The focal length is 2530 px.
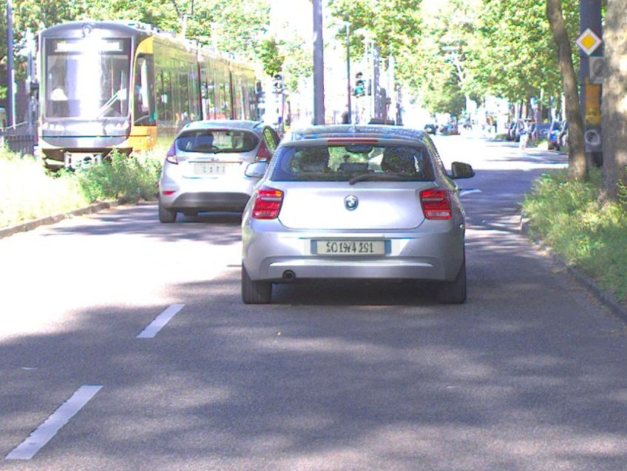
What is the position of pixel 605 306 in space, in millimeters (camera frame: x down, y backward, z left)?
(570, -20427, -2363)

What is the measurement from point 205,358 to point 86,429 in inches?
144

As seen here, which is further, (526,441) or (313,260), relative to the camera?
(313,260)

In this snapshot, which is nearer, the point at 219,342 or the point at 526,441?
the point at 526,441

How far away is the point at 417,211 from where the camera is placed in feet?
61.8

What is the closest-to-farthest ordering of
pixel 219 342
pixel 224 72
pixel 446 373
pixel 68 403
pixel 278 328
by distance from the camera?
1. pixel 68 403
2. pixel 446 373
3. pixel 219 342
4. pixel 278 328
5. pixel 224 72

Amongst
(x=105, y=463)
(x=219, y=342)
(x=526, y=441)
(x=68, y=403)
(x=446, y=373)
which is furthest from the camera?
(x=219, y=342)

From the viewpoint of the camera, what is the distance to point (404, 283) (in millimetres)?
18801

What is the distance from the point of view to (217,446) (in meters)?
11.8

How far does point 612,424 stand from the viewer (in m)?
12.7

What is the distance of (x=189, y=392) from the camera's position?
14159 mm

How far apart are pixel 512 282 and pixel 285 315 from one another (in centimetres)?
454

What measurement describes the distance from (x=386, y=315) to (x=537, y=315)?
1.16m

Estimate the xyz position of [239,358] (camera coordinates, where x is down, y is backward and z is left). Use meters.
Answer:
(0.77, -16.08, 0.47)

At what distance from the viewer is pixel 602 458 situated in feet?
37.8

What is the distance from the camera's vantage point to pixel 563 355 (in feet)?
52.9

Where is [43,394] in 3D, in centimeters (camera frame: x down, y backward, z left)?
(87, -1415, 149)

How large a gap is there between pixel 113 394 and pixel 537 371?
276 cm

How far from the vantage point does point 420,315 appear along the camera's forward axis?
1943 cm

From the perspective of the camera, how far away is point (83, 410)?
13.2 meters

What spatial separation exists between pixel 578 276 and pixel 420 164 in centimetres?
485

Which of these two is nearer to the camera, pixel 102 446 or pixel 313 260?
pixel 102 446

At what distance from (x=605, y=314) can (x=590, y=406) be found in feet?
20.4
